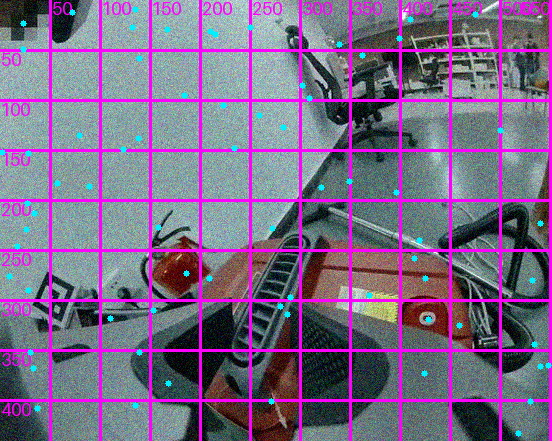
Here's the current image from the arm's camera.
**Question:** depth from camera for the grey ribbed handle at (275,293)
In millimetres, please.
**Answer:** about 106 mm

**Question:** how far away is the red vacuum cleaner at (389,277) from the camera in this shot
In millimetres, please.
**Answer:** about 120 mm

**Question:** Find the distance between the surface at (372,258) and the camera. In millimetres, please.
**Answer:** about 140 mm

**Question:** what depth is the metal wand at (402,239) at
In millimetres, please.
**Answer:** about 498 mm

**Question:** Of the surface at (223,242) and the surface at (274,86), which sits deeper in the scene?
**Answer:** the surface at (274,86)

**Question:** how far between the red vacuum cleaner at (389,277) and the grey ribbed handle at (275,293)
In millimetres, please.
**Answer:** about 94 mm

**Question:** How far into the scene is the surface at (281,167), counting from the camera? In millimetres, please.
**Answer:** about 858 mm

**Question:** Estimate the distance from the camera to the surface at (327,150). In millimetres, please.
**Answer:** about 1343 mm

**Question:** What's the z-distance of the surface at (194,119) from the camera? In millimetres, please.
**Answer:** about 483 mm

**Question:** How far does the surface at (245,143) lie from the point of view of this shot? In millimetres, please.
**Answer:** about 663 mm

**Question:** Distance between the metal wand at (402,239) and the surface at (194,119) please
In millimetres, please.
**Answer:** about 823 mm

